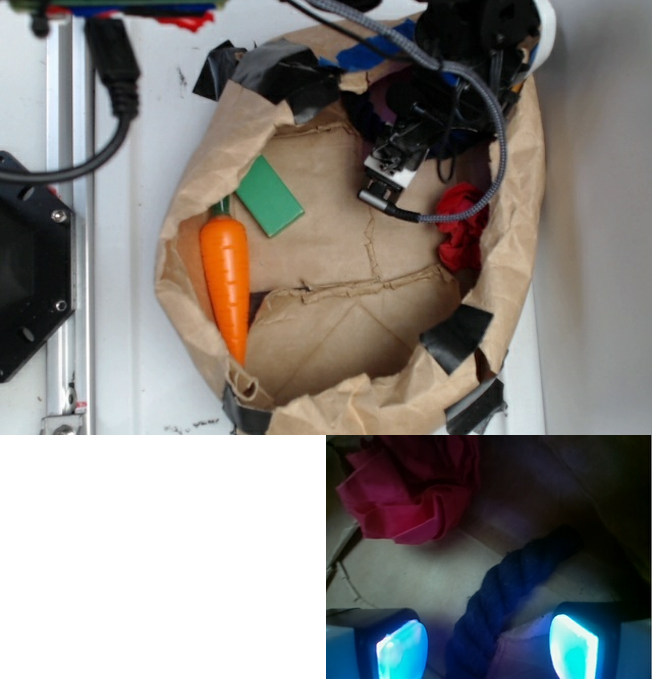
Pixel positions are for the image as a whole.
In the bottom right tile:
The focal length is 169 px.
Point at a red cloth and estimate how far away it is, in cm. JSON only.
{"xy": [413, 491], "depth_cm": 5.7}
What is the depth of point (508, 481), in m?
0.086
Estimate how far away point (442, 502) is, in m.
0.059
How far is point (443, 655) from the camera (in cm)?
8.3
